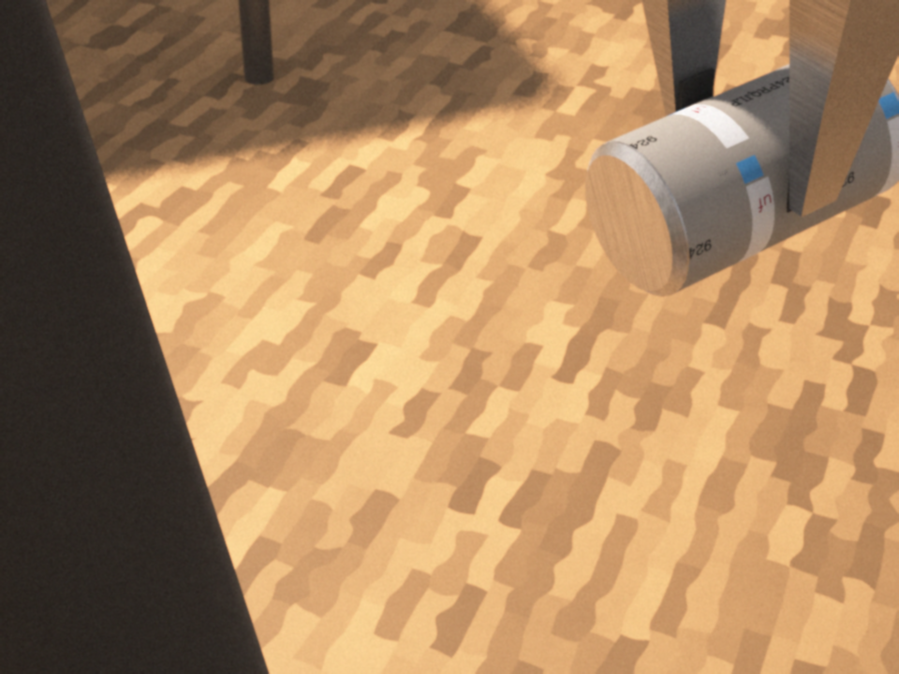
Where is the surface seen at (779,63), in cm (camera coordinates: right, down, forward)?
(32.2, -26.7, 133.1)

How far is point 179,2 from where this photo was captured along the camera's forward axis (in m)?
1.404

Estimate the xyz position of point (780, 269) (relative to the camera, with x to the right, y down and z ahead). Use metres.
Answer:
(0.257, -0.053, 1.059)

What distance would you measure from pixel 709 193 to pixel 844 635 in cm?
36.6

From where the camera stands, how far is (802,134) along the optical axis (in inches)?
19.71

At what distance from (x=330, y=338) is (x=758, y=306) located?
32.1cm

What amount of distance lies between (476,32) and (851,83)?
3.022 feet

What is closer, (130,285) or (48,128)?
(48,128)

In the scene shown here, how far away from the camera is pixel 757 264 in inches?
41.87

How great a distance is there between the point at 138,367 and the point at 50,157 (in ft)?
0.157

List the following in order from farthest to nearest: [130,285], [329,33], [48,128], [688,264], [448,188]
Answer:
[329,33]
[448,188]
[688,264]
[130,285]
[48,128]

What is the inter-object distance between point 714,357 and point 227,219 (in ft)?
1.317

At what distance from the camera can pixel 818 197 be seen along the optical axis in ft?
1.724

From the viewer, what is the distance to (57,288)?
0.203 meters

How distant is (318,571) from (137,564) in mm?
566

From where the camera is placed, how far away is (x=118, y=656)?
0.259 meters

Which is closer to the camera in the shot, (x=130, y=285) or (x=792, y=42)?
(x=130, y=285)

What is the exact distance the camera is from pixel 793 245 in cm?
108.5

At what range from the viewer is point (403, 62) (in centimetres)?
131.3

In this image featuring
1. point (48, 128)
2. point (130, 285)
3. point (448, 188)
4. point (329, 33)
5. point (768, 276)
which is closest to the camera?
point (48, 128)

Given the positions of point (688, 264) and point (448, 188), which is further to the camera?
point (448, 188)

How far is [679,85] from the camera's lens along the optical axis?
56.6 centimetres

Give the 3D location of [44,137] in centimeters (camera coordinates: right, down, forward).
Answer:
(-5.7, -2.8, 19.3)
